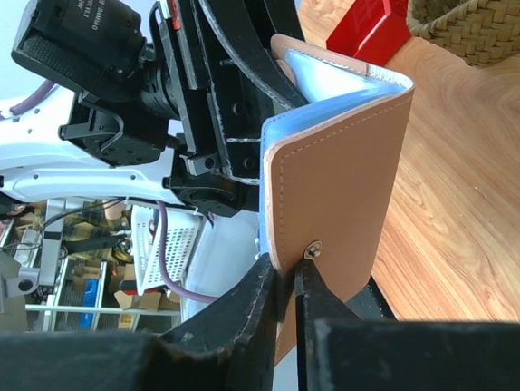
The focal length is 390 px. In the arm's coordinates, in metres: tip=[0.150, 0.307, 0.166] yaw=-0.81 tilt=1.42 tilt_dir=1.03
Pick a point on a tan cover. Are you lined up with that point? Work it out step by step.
Tan cover: at (330, 165)
Spot straight below the gripper: (343, 270)
Error right in the picture ~ 0.038 m (as if seen from straight overhead; perspective puts the point's pixel left of the landing spot)
Error up in the picture ~ 0.023 m
Picture right, in the arm's axes = (cos(yaw), sin(yaw)) = (cos(-0.81), sin(-0.81)) = (0.689, -0.724)
Picture up, in the arm's axes = (-sin(yaw), cos(yaw)) = (0.724, 0.689)
Move = error right * picture right + error up * picture up = 0.038 * (0.689, -0.724) + 0.023 * (0.724, 0.689) = (0.043, -0.012) m
Target = tip + move = (0.150, 0.307) + (0.043, -0.012) = (0.193, 0.295) m
Length of the move = sqrt(0.043**2 + (-0.012)**2) = 0.045 m
Lined up (within 0.02 m)? 0.045 >= 0.02, so no
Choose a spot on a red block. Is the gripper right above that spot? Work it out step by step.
Red block: at (367, 44)
Spot straight below the gripper: (343, 270)
Error right in the picture ~ -0.075 m (as if seen from straight overhead; perspective puts the point's pixel right of the landing spot)
Error up in the picture ~ 0.237 m
Picture right, in the arm's axes = (cos(yaw), sin(yaw)) = (cos(-0.81), sin(-0.81)) = (0.689, -0.724)
Picture up, in the arm's axes = (-sin(yaw), cos(yaw)) = (0.724, 0.689)
Move = error right * picture right + error up * picture up = -0.075 * (0.689, -0.724) + 0.237 * (0.724, 0.689) = (0.120, 0.218) m
Target = tip + move = (0.150, 0.307) + (0.120, 0.218) = (0.270, 0.525) m
Length of the move = sqrt(0.120**2 + 0.218**2) = 0.249 m
Lined up (within 0.02 m)? 0.249 >= 0.02, so no
